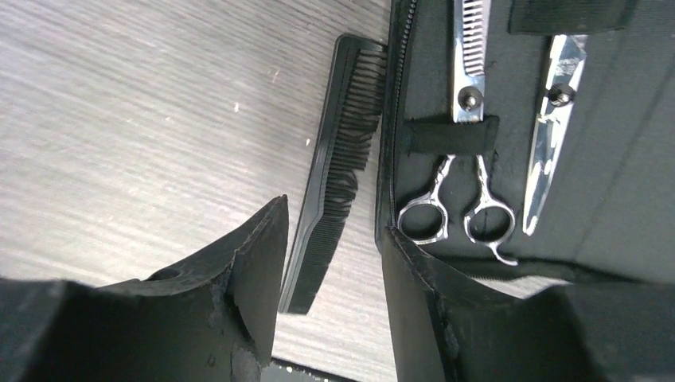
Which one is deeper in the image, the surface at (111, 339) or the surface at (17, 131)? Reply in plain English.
The surface at (17, 131).
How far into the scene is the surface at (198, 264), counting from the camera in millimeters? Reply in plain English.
Approximately 90mm.
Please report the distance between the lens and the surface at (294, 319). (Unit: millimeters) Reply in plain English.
Maybe 231mm.
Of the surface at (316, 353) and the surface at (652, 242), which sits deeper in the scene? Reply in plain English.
I'd go with the surface at (316, 353).
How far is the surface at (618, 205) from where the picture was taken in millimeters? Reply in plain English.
Somewhere near 171mm.
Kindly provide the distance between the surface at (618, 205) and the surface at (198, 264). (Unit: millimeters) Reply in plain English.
The distance is about 196mm.
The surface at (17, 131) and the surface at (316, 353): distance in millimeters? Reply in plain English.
~219mm
